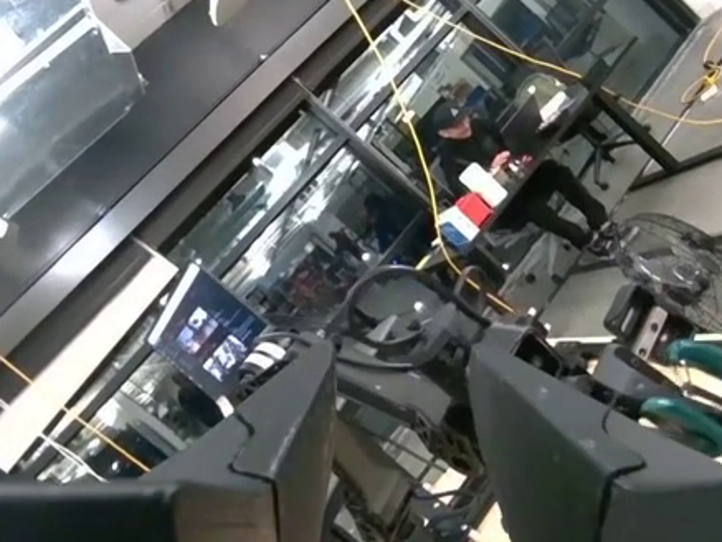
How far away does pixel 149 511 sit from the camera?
35 millimetres

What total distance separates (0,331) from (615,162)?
4.276 m

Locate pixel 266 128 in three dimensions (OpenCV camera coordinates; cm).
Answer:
(-63.7, -96.8, 363.1)

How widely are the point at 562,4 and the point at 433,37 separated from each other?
129.3 centimetres

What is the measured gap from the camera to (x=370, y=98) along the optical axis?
380.7cm

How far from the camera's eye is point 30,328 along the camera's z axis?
10.551ft

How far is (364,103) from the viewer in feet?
12.445

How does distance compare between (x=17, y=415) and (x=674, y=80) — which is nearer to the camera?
(x=17, y=415)

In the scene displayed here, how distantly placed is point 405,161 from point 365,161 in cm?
29.0

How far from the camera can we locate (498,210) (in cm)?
251.0

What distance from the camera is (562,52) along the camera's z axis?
4.368 meters

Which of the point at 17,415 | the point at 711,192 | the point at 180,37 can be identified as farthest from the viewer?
the point at 180,37

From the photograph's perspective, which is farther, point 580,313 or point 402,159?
point 402,159

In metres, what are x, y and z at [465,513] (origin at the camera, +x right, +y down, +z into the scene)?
(0.146, 0.339, 0.750)

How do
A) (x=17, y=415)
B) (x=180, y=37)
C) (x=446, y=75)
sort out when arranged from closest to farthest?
(x=17, y=415)
(x=180, y=37)
(x=446, y=75)

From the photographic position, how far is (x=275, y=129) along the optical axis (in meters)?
3.670

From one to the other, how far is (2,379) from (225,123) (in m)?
2.099

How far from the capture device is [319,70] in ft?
12.318

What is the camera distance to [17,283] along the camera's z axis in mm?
3223

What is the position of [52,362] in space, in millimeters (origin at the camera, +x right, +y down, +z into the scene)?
(-1914, 567, 3304)

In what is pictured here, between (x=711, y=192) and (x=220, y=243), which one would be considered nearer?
(x=711, y=192)

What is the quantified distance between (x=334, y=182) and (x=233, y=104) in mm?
841

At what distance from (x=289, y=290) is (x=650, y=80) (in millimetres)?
3530
